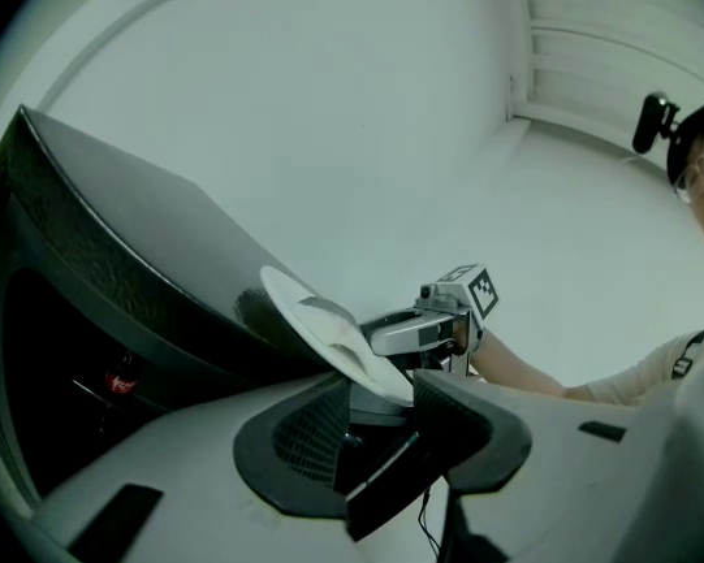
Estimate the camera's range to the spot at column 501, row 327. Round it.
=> It's about 51 centimeters away.
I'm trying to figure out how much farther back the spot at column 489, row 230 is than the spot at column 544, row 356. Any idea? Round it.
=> The spot at column 489, row 230 is farther by 25 centimeters.
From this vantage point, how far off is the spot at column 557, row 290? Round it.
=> Somewhere near 46 centimeters.
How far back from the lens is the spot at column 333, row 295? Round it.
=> The spot at column 333, row 295 sits about 64 centimeters away.
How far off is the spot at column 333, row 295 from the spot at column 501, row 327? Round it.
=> ~55 centimeters
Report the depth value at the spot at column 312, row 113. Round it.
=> Estimated at 36 centimeters.
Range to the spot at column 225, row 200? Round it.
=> The camera is 35 centimeters from the spot at column 225, row 200.
